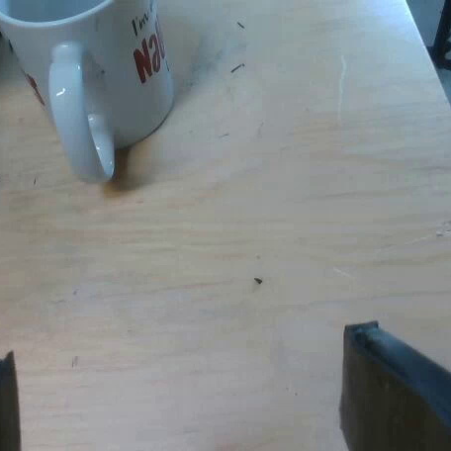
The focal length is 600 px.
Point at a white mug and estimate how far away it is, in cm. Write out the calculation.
Pixel: (123, 68)
Edge pixels: (38, 95), (160, 29)
Size in the image = sqrt((160 - 38)**2 + (95 - 29)**2) = 139 px
Actual size ~ 7.2 cm
Distance from the camera = focal length * actual size / size in the image = 600 * 7.2 / 139 = 31.1 cm
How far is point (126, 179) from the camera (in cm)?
34.2
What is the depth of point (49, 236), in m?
0.332
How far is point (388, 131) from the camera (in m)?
0.324
